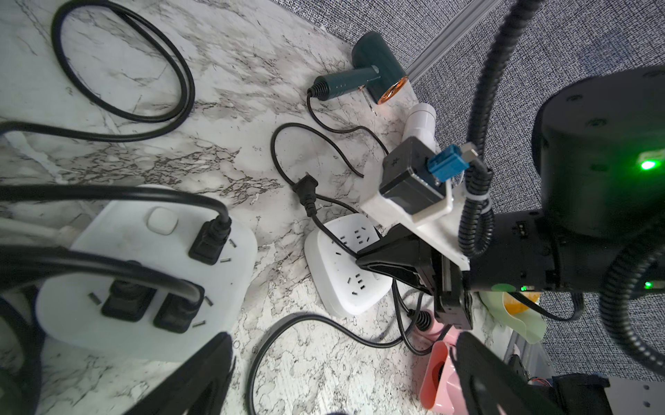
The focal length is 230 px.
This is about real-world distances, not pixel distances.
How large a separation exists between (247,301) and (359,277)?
0.366ft

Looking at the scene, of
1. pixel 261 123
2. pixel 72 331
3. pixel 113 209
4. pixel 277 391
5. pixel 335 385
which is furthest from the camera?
pixel 261 123

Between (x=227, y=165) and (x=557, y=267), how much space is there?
0.268 meters

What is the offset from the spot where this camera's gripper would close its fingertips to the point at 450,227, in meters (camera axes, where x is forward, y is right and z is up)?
(0.054, 0.071, 0.041)

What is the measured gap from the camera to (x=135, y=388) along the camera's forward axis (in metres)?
0.141

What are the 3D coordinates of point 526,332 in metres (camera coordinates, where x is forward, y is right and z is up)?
(0.424, 0.341, -0.207)

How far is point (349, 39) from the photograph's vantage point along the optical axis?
552mm

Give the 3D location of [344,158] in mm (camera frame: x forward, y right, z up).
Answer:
(348, 8, 74)

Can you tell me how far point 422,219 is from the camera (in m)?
0.134

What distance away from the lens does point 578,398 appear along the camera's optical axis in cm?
32.2

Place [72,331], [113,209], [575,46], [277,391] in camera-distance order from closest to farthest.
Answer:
[72,331], [113,209], [277,391], [575,46]

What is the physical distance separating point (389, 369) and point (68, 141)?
34.0 cm

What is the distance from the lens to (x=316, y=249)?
230 mm

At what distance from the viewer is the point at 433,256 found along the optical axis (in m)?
0.181

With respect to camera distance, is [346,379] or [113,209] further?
[346,379]

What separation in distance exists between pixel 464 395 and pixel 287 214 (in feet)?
0.677

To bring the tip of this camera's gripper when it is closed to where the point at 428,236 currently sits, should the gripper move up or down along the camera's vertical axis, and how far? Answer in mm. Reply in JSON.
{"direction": "up", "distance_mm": 36}

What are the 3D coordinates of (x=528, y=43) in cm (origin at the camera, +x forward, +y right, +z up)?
(55.5, 45.0, 37.8)

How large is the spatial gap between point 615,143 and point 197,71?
1.047ft

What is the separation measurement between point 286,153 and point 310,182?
5.4 cm

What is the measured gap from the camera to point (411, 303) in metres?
0.332

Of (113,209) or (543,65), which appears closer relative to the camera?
(113,209)

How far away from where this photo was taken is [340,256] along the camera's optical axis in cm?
24.1

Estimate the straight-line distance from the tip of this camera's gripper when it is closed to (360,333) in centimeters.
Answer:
18.0

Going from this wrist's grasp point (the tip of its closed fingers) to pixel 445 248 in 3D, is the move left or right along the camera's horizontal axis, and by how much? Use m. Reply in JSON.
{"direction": "right", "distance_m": 0.067}

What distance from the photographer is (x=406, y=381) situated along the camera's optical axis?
27.5 centimetres
